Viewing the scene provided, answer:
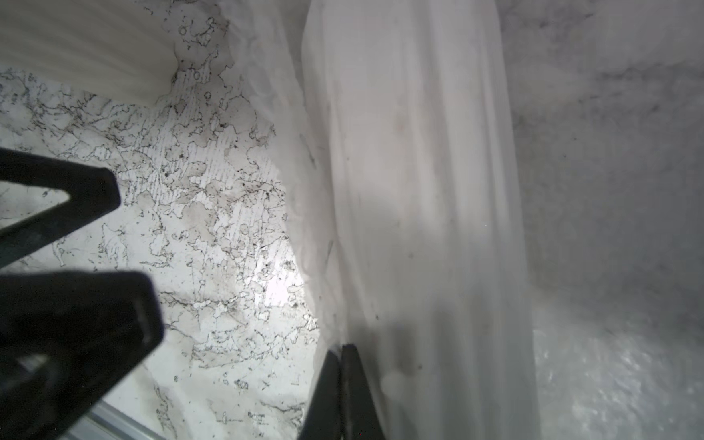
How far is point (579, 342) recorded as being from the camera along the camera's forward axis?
0.503ft

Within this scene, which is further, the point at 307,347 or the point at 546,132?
the point at 307,347

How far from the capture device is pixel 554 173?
0.489ft

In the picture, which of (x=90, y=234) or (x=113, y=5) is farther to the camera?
(x=90, y=234)

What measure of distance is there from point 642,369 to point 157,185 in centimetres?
31.5

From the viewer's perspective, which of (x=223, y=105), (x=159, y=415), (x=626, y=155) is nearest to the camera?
(x=626, y=155)

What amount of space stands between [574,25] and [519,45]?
27 mm

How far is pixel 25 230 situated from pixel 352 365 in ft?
0.386

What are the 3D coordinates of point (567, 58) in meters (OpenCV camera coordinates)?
(0.114, -0.080, 0.144)

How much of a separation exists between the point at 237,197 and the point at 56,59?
0.109 m

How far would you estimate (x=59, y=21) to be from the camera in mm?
120

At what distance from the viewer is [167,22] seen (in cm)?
18.3

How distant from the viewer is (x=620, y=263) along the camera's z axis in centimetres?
14.7

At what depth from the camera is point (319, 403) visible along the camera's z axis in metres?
0.070

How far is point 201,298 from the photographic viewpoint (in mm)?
193

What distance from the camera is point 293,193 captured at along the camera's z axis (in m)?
0.177

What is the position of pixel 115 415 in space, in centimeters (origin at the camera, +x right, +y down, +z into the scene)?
(-19.0, 14.6, 21.4)
